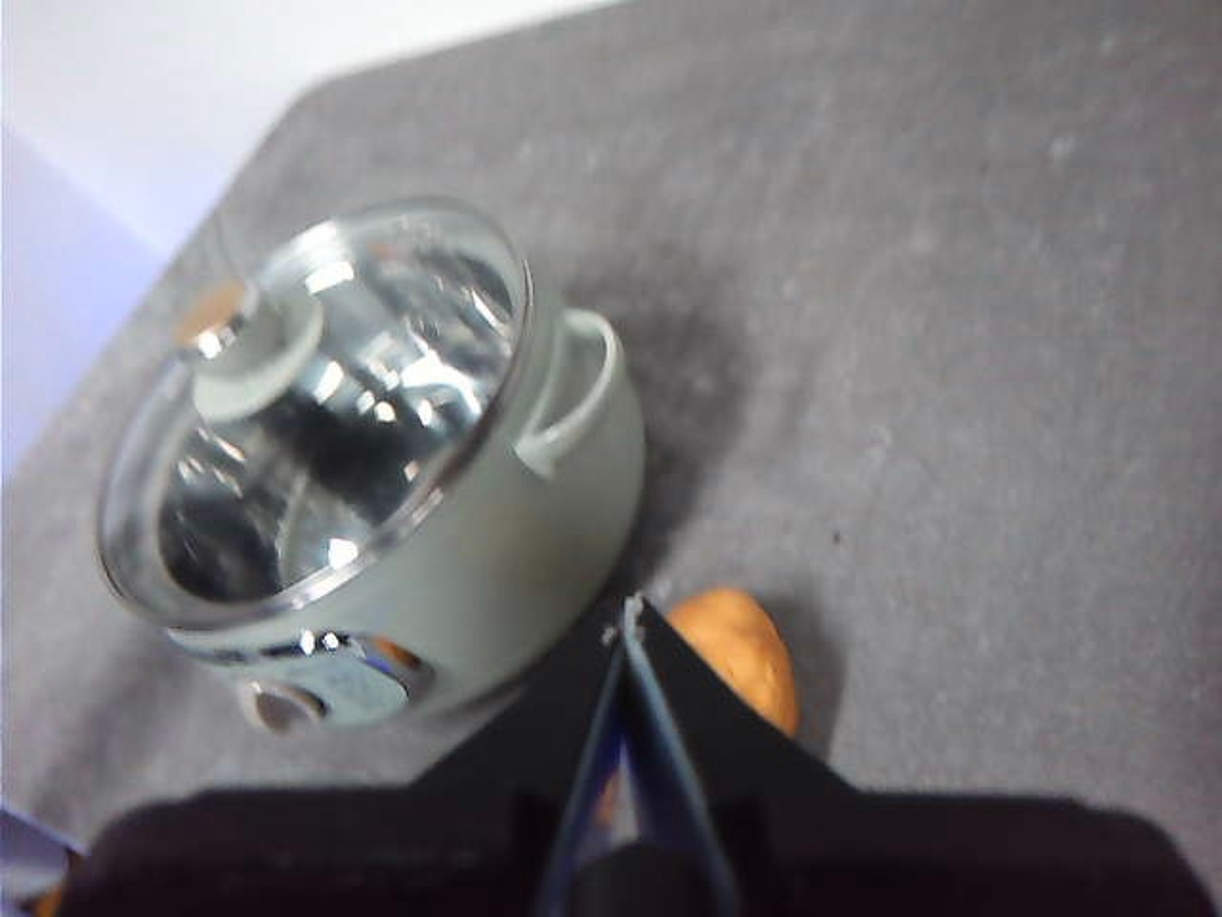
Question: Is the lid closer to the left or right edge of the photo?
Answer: Left.

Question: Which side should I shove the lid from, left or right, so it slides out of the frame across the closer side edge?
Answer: Right.

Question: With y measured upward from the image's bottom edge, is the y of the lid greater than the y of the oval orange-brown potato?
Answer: Yes.

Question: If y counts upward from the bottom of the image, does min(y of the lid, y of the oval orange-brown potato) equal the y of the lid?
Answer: No.

